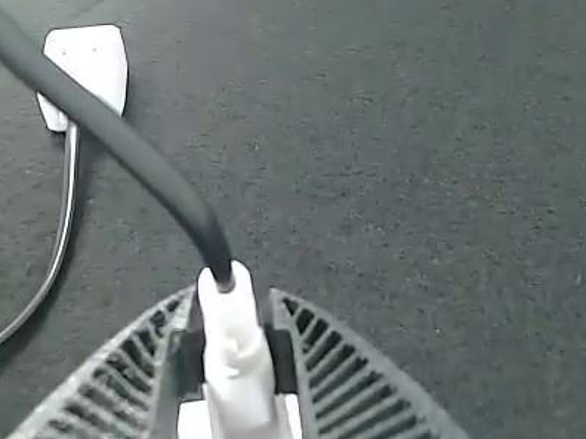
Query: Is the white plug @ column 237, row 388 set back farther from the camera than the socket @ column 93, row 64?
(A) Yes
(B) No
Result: (B) No
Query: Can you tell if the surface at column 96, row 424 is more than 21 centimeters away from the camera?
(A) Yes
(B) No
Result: (B) No
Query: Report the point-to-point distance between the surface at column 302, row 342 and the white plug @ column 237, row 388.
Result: 1.4 centimeters
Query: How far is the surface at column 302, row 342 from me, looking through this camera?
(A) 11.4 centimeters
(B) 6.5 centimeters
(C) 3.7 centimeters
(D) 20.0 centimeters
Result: (A) 11.4 centimeters
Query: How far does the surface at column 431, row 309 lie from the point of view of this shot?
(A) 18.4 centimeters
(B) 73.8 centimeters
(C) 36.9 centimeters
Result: (A) 18.4 centimeters
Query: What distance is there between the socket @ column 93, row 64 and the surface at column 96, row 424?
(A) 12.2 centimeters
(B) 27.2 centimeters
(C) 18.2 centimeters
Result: (C) 18.2 centimeters
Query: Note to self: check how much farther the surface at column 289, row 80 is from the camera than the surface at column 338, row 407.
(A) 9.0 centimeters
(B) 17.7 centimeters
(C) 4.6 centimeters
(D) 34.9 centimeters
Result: (B) 17.7 centimeters
